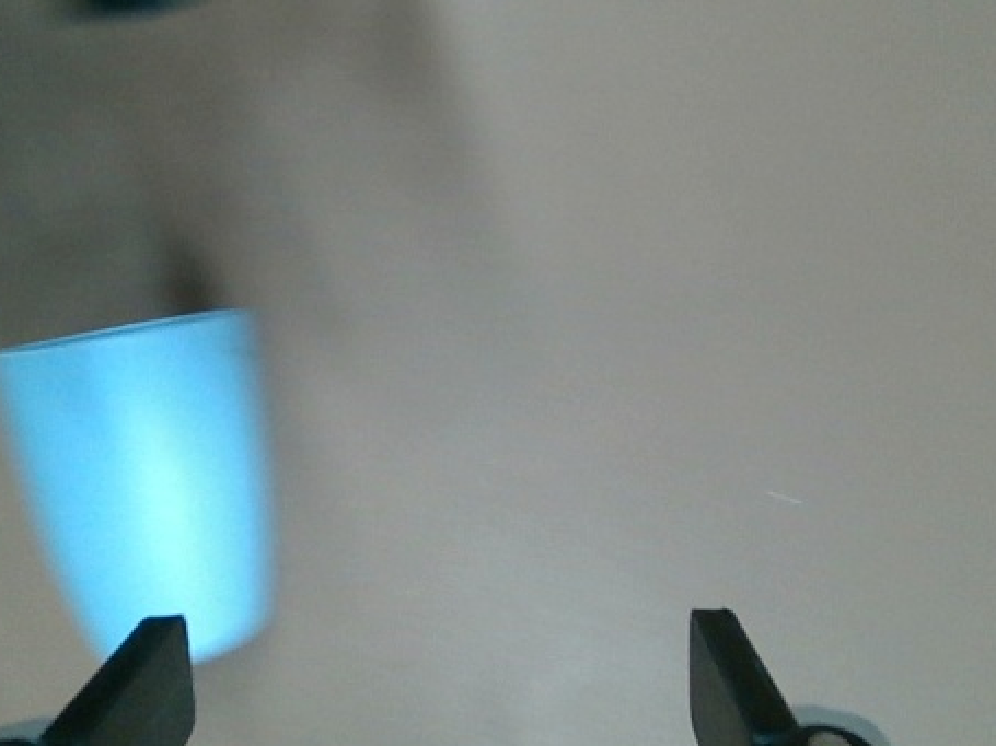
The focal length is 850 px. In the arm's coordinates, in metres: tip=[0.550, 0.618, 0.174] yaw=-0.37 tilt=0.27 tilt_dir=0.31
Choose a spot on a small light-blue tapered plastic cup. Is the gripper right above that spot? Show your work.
Small light-blue tapered plastic cup: pixel (134, 423)
Going straight down, the gripper lands at: (374, 498)
Error right in the picture: about -0.079 m
Error up in the picture: about 0.034 m
Picture right, in the arm's axes = (cos(yaw), sin(yaw)) = (cos(-0.37), sin(-0.37)) = (0.932, -0.362)
Picture up, in the arm's axes = (-sin(yaw), cos(yaw)) = (0.362, 0.932)
Move = error right * picture right + error up * picture up = -0.079 * (0.932, -0.362) + 0.034 * (0.362, 0.932) = (-0.061, 0.060) m
Goal = tip + move = (0.550, 0.618) + (-0.061, 0.060) = (0.489, 0.678) m
Length of the move = sqrt((-0.061)^2 + 0.060^2) = 0.086 m
Lined up (within 0.02 m)? 0.086 >= 0.02, so no
